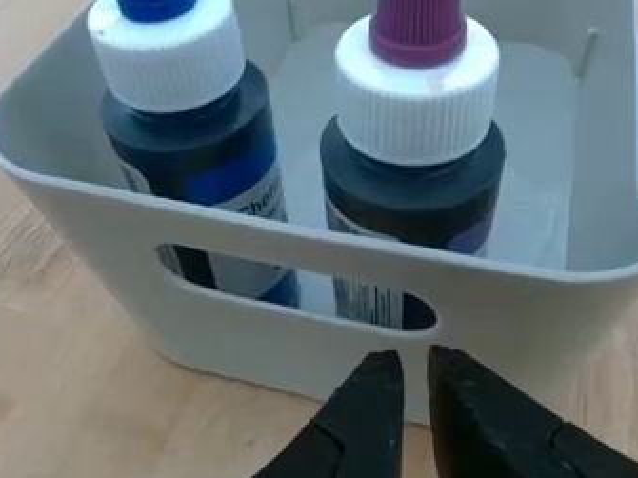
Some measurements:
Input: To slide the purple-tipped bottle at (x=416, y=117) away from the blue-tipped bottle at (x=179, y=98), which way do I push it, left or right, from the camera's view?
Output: right
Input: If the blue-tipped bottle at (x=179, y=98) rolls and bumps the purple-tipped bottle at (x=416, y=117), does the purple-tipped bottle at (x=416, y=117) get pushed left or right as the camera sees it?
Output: right
